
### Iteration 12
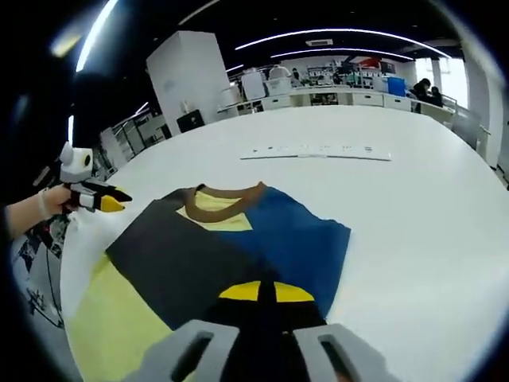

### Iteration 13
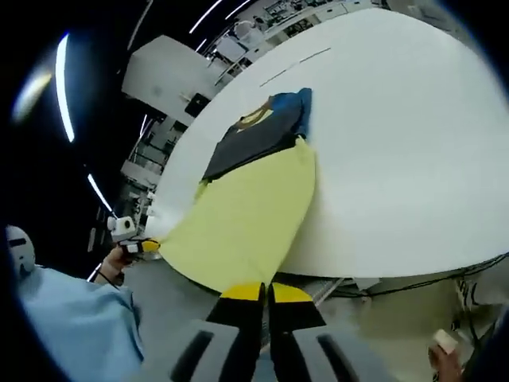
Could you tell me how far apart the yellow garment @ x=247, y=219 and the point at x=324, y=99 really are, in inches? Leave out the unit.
10
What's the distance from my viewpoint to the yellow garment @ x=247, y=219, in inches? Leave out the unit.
9
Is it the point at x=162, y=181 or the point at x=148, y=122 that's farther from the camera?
point at x=148, y=122
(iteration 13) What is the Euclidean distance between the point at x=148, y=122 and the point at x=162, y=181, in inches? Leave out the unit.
182
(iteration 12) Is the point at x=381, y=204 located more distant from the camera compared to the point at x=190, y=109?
no
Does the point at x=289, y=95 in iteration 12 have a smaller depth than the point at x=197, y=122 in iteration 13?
no
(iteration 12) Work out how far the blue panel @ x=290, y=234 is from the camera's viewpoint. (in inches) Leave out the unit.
6
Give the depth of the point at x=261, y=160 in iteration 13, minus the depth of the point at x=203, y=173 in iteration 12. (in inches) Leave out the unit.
-2
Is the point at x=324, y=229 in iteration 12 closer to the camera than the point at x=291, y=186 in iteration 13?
yes
